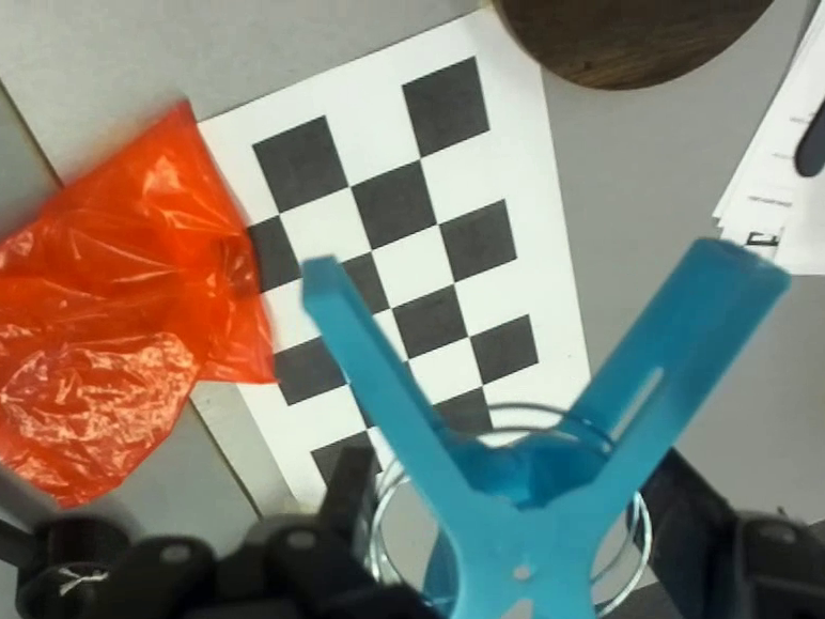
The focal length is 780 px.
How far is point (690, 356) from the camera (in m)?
0.145
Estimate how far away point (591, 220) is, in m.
0.456
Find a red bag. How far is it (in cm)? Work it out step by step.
Position in the image: (50, 349)
Edges: (20, 231), (159, 441)
Apparent size = √((159 − 20)² + (441 − 231)²) = 252 px
True size ≈ 13.4 cm
Depth = focal length × true size / apparent size = 780 × 13.4 / 252 = 41.5 cm
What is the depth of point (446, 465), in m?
0.154
